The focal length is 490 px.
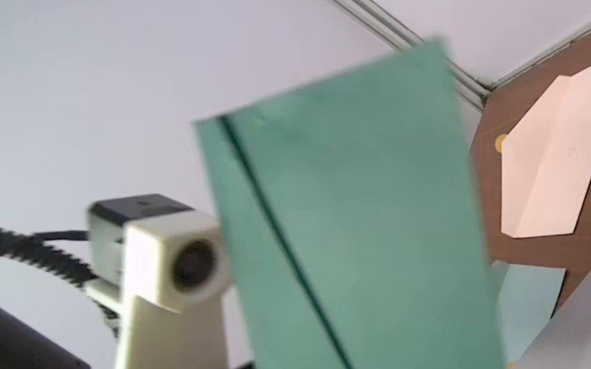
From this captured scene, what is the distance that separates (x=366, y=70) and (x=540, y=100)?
0.669 meters

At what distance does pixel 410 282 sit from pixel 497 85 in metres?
0.824

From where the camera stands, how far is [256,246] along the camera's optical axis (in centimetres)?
18.2

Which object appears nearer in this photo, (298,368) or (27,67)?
(298,368)

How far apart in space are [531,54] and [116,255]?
729 millimetres

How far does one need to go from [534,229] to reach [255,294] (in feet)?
1.551

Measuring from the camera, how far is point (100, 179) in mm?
819

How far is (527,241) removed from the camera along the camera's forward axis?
562 mm

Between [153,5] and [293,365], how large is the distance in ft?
2.534

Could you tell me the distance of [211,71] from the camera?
0.871 metres

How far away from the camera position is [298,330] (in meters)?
0.177

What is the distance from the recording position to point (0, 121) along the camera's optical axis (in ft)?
2.652

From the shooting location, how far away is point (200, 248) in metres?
0.205

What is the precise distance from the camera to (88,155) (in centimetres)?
82.1

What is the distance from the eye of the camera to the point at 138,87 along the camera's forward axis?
850 millimetres

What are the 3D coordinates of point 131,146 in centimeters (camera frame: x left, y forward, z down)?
(21.4, 83.3, -4.2)

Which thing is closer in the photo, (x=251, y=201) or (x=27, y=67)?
(x=251, y=201)

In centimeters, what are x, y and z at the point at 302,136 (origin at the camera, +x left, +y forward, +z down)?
(-0.4, 15.7, -1.3)

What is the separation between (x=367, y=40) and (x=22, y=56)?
483 mm

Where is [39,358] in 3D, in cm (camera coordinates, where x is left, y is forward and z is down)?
(10.7, 25.8, 7.5)
